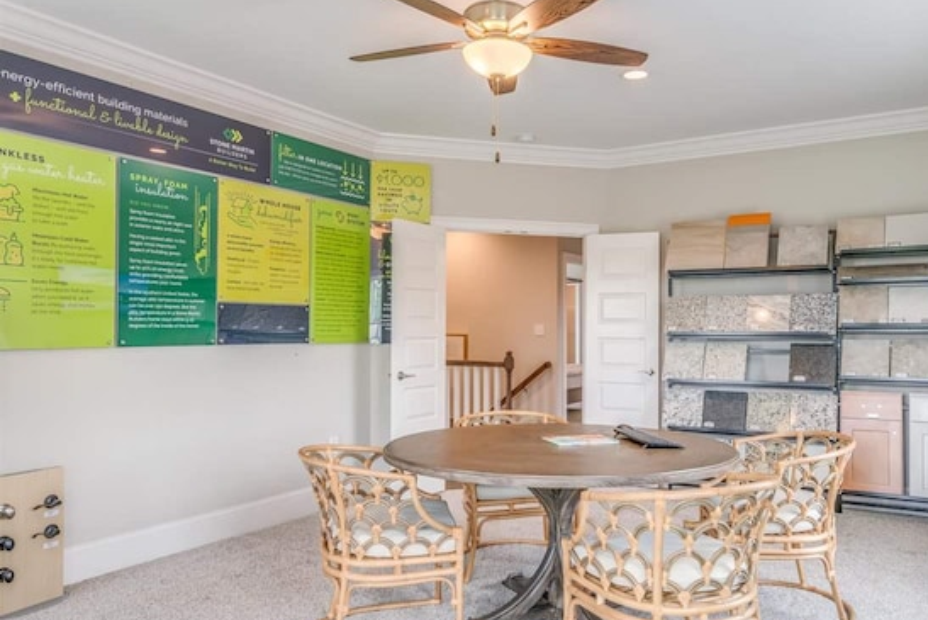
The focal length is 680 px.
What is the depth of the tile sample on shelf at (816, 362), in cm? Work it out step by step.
Opposite edges: (789, 364), (837, 364)
Physical span ≈ 32.9 cm
Span in the image = 837 - 789 = 48 px
Distance = focal length × physical span / span in the image = 680 × 32.9 / 48 = 466.1 cm
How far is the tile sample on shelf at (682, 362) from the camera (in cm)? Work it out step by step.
Opposite edges: (664, 360), (704, 360)
Physical span ≈ 30.1 cm
Span in the image = 704 - 664 = 40 px
Distance = focal length × physical span / span in the image = 680 × 30.1 / 40 = 511.7 cm
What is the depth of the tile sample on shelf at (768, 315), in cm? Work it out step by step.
Opposite edges: (747, 312), (790, 312)
Physical span ≈ 30.4 cm
Span in the image = 790 - 747 = 43 px
Distance = focal length × physical span / span in the image = 680 × 30.4 / 43 = 480.7 cm
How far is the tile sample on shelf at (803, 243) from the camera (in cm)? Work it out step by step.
Opposite edges: (777, 245), (829, 245)
Physical span ≈ 36.1 cm
Span in the image = 829 - 777 = 52 px
Distance = focal length × physical span / span in the image = 680 × 36.1 / 52 = 472.1 cm
